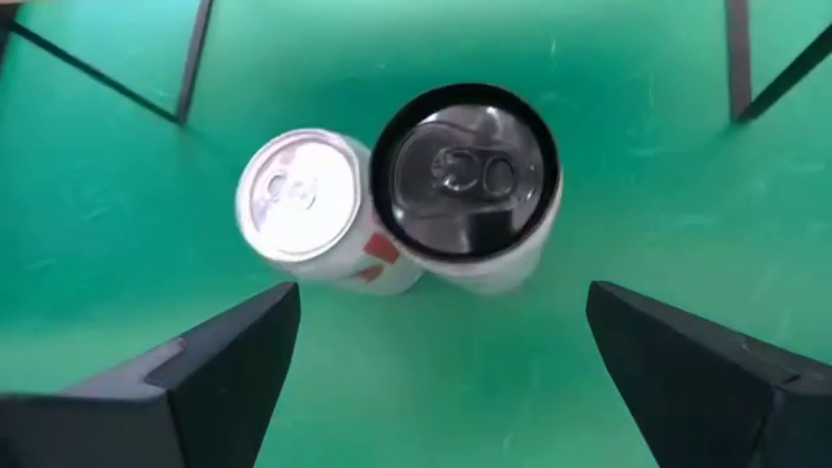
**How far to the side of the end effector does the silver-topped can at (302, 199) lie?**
54 millimetres to the left

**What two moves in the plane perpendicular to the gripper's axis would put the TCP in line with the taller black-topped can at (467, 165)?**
6 millimetres to the right and 30 millimetres up

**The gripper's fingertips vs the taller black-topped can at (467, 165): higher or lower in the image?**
lower

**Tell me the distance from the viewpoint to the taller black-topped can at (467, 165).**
126 millimetres

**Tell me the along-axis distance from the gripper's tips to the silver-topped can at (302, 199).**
65 millimetres

